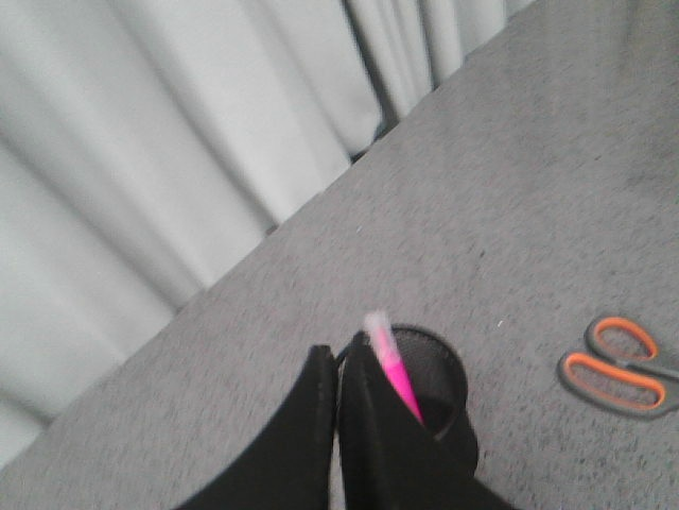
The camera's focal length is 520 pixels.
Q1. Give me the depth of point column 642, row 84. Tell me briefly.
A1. About 0.613 meters from the camera.

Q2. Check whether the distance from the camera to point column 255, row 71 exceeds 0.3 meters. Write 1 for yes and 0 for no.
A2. 1

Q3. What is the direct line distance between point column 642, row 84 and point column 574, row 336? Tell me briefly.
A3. approx 0.362 meters

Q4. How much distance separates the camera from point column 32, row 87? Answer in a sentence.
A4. It's 0.391 meters away.

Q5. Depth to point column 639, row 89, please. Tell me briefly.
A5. Estimated at 0.607 meters.

